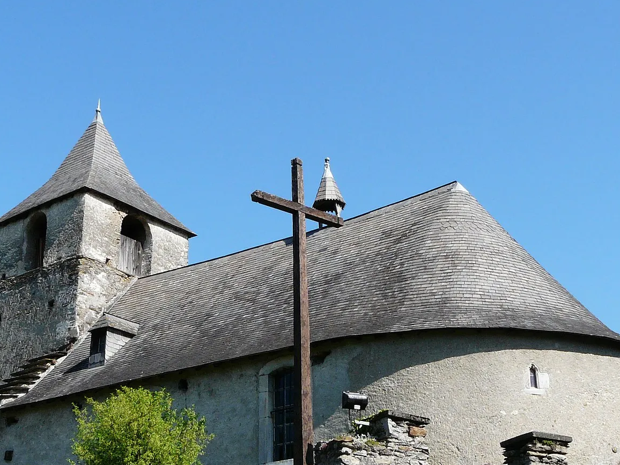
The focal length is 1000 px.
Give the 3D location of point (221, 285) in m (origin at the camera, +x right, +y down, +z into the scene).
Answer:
(-2.23, 1.35, 25.28)

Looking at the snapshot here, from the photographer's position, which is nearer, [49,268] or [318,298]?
[318,298]

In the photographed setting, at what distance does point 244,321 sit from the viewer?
22.3 m

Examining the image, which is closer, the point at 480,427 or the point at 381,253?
the point at 480,427

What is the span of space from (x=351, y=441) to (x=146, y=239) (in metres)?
18.5

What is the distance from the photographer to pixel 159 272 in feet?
97.8

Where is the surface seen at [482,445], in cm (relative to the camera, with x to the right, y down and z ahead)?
(305, 376, 1763)

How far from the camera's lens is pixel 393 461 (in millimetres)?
13161

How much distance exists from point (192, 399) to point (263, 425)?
2156 mm

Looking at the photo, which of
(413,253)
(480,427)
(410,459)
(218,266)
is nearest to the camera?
(410,459)

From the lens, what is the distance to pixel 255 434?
19.7 metres

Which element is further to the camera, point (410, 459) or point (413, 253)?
point (413, 253)

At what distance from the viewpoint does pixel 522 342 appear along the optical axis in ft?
60.8

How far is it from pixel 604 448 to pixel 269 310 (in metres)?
7.68

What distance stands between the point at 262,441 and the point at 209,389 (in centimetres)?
194

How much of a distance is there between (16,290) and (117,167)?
17.8ft

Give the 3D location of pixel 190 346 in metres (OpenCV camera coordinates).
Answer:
(-2.69, 2.57, 22.42)

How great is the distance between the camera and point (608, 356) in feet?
62.9

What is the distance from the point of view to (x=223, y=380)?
68.1 ft

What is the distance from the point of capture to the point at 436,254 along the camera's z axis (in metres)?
20.7

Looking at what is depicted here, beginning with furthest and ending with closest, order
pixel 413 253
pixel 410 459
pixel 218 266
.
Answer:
pixel 218 266
pixel 413 253
pixel 410 459

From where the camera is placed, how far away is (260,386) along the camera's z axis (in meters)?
20.1

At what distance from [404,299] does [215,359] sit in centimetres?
421
